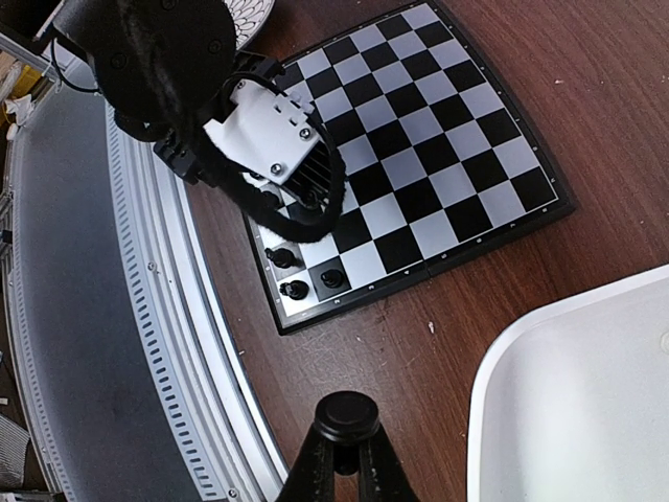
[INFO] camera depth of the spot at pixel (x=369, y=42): 33.1 centimetres.
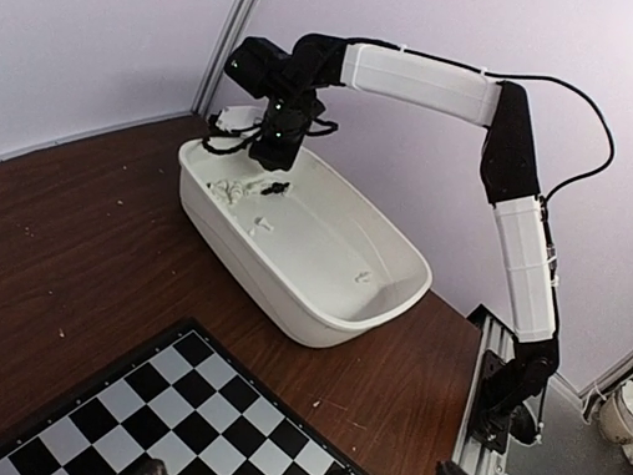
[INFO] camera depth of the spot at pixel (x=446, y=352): 60.7 centimetres.
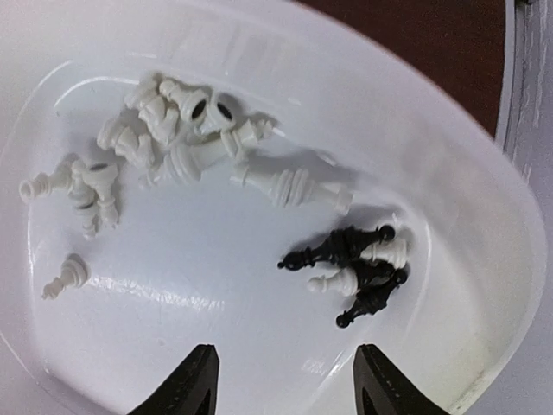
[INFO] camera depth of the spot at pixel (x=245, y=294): 15.9 centimetres.
